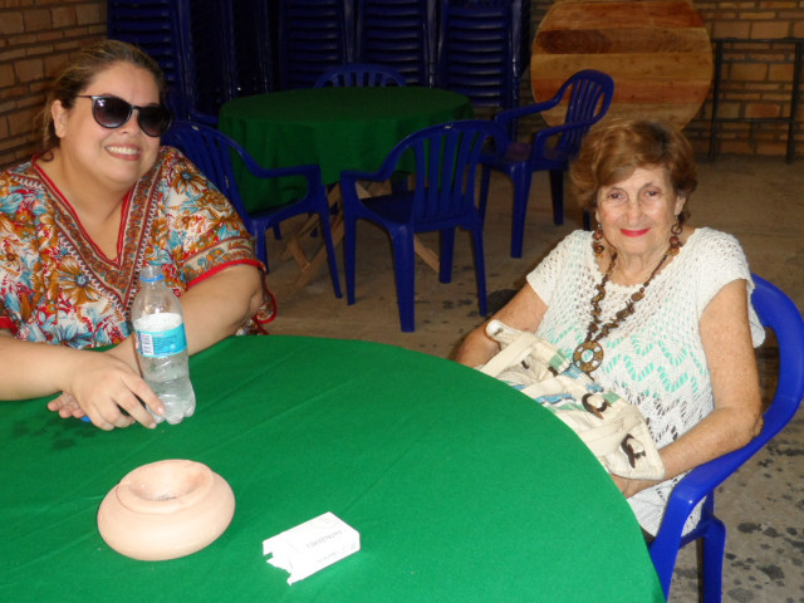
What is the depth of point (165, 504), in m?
1.006
